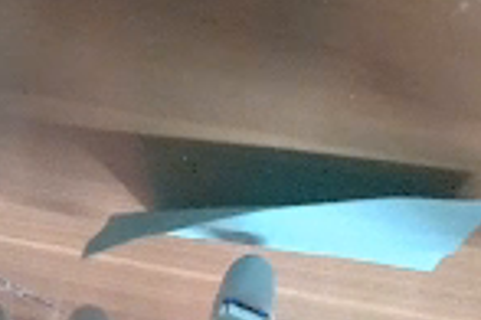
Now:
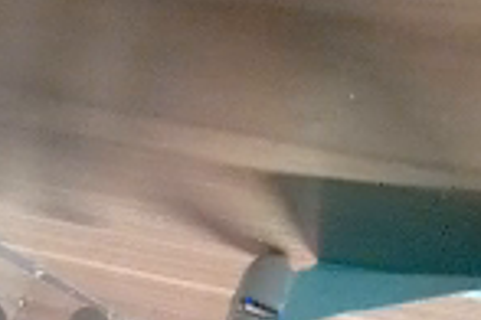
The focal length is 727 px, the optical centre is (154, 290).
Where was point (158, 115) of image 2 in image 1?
out of view
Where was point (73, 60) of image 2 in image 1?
out of view
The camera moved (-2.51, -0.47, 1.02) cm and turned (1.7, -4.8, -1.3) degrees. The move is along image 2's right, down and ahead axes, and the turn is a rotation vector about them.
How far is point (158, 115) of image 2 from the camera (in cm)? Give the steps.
Same point in image 1: out of view, so can't triangulate
Estimated depth ≈ 12.6 cm
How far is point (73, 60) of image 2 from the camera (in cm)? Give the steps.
Same point in image 1: out of view, so can't triangulate
Estimated depth ≈ 11.4 cm
